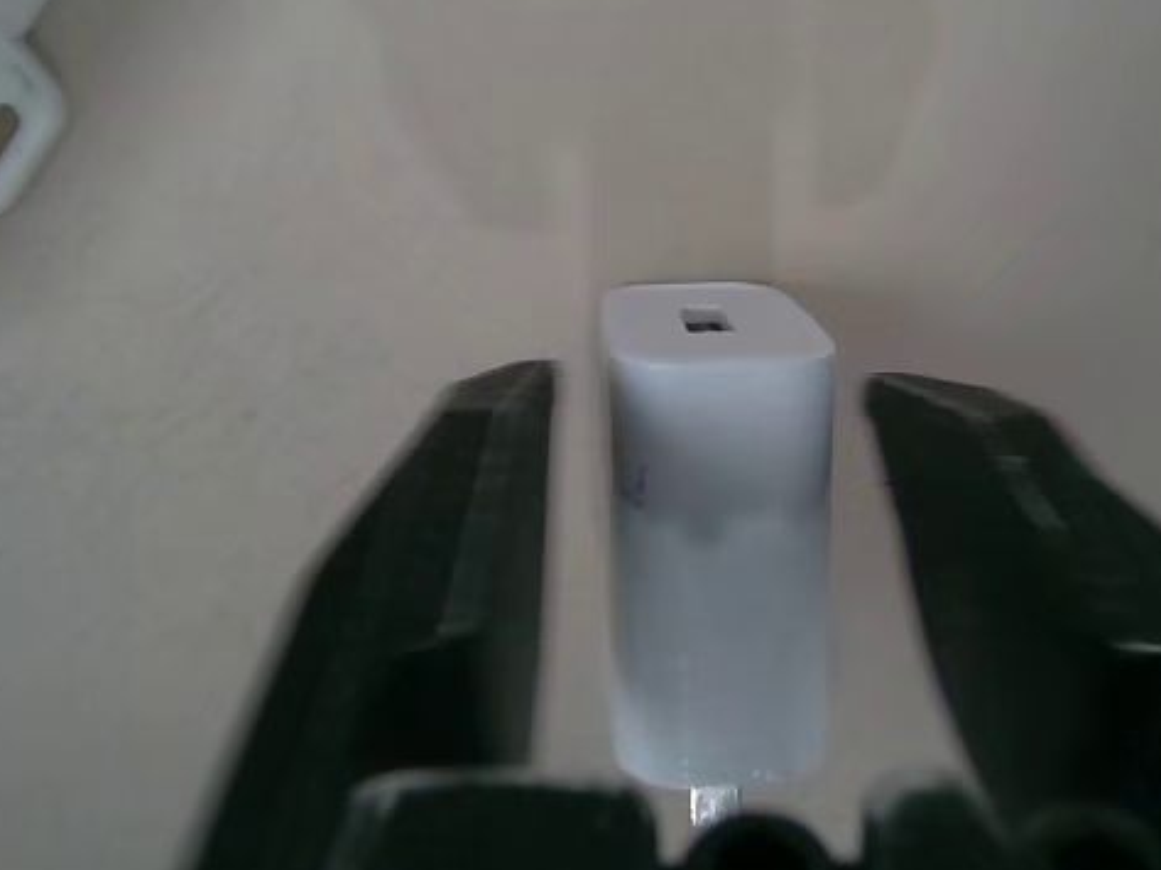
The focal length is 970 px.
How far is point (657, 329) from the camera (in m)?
0.103
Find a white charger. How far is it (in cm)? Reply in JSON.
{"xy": [716, 523], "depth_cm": 9.3}
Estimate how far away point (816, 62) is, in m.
0.123
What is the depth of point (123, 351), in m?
0.123
